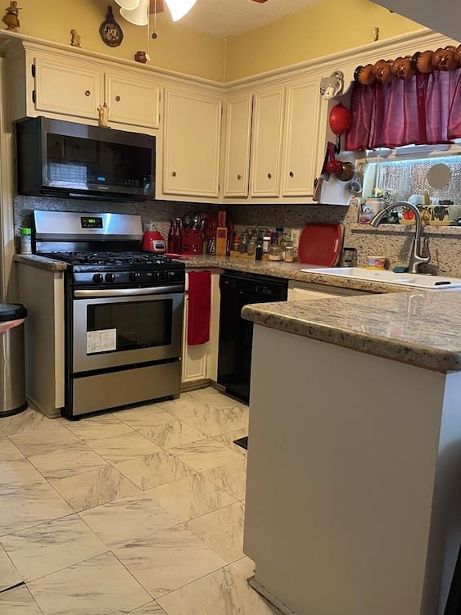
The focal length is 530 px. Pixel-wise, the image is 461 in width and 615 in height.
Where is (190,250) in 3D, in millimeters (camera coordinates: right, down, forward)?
(-311, -438, 4119)

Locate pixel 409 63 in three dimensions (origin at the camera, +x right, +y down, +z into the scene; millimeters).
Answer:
(952, -1302, 2855)

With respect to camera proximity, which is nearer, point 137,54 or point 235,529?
point 235,529

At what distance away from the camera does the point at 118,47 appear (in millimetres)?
3555

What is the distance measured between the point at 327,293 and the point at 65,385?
159cm

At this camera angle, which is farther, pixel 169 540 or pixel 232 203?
pixel 232 203

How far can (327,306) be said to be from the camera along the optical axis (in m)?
1.66

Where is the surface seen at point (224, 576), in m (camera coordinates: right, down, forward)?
(-0.02, 0.92, 1.82)

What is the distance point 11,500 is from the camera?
2222mm

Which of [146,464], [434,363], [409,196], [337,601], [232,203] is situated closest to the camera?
[434,363]

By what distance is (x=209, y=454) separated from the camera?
2744mm

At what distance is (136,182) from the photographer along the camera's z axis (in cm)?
355

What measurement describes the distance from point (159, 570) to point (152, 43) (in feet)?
11.0

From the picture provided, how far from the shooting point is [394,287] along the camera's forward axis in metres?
2.58

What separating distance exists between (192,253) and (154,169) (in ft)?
2.47

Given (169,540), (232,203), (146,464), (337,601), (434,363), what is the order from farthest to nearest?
(232,203)
(146,464)
(169,540)
(337,601)
(434,363)

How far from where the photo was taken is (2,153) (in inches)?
131

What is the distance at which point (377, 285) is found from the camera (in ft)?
8.63

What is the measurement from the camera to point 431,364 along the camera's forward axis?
1152 mm

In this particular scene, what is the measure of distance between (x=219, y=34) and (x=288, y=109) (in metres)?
1.02

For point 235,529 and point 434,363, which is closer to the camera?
point 434,363

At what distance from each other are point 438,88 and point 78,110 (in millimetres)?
2108

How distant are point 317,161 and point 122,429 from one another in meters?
2.02
